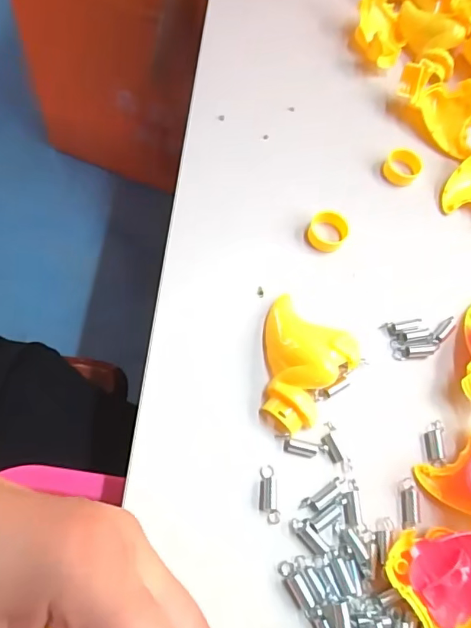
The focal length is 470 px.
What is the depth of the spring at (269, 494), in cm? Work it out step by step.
Edge pixels: (264, 465), (270, 524)
True size ~ 3.0 cm
Size in pixels = sqrt((270 - 264)**2 + (524 - 465)**2) = 59 px
Depth = focal length * true size / size in pixels = 470 * 3.0 / 59 = 23.9 cm
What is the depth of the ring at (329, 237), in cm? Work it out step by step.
Edge pixels: (305, 232), (349, 232)
True size ~ 2.9 cm
Size in pixels = 349 - 305 = 44 px
Depth = focal length * true size / size in pixels = 470 * 2.9 / 44 = 31.0 cm
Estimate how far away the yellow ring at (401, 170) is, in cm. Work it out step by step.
Edge pixels: (380, 167), (422, 167)
True size ~ 3.0 cm
Size in pixels = 422 - 380 = 42 px
Depth = focal length * true size / size in pixels = 470 * 3.0 / 42 = 33.6 cm
